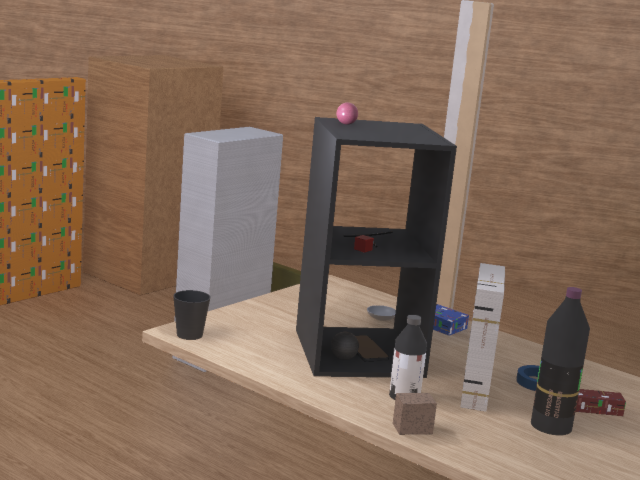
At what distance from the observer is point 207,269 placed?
3784mm

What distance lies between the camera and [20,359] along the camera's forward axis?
3.86 m

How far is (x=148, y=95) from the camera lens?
4417 mm

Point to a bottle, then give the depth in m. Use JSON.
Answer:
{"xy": [561, 367], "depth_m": 2.027}

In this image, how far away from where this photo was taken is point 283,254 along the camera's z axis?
5.48 meters

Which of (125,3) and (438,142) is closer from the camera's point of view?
(438,142)

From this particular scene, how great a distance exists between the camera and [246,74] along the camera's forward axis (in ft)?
17.22

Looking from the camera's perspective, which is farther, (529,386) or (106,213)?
(106,213)

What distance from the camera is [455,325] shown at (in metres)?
2.59

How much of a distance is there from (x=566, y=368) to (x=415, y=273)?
1.599ft

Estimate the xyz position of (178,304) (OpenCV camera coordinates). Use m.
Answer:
(-0.341, 0.155, 2.362)

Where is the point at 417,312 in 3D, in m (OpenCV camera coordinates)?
(0.234, 0.174, 2.351)

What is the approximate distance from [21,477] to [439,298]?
1620 millimetres

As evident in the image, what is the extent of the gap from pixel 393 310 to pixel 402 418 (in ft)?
2.31

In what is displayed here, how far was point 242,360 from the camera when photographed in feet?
7.54

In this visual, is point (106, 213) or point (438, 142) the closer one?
point (438, 142)

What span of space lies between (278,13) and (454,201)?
1.99 m

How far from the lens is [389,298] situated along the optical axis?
282.6 cm
